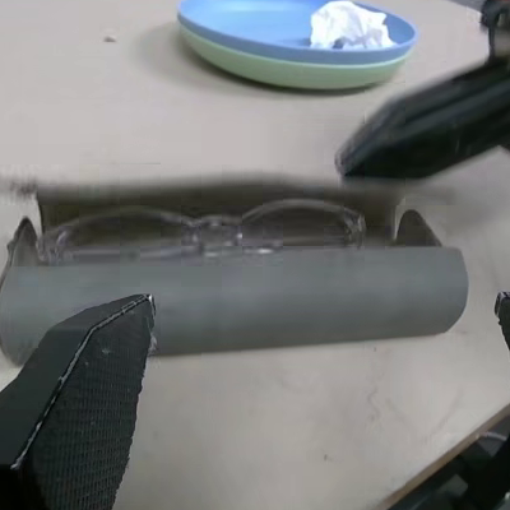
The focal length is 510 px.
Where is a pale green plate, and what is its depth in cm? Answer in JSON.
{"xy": [273, 72], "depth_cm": 33.9}
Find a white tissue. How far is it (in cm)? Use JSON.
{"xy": [341, 23], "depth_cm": 37.7}
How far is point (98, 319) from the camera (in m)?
0.082
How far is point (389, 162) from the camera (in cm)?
17.8
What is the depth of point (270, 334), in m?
0.168
